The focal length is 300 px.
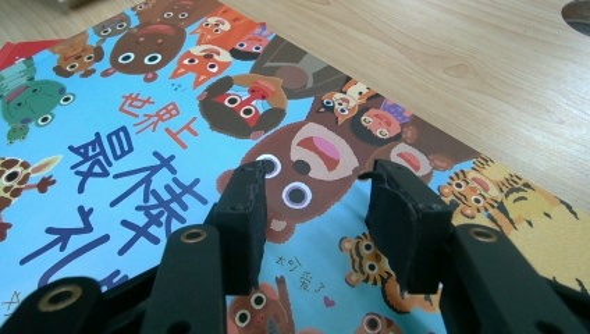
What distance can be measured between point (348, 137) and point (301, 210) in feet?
0.130

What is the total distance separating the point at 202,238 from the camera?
65 millimetres

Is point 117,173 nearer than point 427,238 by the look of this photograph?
No

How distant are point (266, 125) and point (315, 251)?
60 mm

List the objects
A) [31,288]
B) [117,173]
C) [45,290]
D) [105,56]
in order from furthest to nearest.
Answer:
[105,56] → [117,173] → [31,288] → [45,290]

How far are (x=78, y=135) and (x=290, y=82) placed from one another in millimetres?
102

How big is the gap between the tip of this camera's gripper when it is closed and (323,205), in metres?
0.006

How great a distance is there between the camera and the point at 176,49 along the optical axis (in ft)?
0.557

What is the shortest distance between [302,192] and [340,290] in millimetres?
37

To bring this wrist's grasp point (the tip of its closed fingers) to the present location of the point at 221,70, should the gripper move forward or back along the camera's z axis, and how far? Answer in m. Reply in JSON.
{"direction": "forward", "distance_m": 0.045}

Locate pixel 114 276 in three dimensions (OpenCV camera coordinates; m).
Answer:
(-0.062, 0.037, 0.103)

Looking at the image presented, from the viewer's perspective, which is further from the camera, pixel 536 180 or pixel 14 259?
pixel 536 180

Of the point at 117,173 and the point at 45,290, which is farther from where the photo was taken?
the point at 117,173

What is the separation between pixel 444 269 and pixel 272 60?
12.9cm

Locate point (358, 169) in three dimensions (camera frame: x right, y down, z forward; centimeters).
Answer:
(2.6, 0.0, 12.0)

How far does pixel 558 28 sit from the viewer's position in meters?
0.194

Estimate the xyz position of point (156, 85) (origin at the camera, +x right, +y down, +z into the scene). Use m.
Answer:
(-0.070, -0.042, 0.154)

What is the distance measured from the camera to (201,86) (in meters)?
0.151

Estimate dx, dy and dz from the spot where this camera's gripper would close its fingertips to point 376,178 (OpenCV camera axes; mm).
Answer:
(16, -5, -21)

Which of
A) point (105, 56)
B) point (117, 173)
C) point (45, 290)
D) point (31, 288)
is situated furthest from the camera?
point (105, 56)

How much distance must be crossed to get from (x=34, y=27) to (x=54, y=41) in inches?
2.15

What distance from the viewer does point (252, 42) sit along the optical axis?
169 millimetres

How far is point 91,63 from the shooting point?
0.550 ft

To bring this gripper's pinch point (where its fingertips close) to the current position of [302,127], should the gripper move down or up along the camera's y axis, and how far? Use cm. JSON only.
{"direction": "up", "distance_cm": 2.6}

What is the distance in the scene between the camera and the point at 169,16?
0.189 metres

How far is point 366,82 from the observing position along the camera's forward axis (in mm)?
177

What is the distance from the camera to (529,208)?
10.7 cm
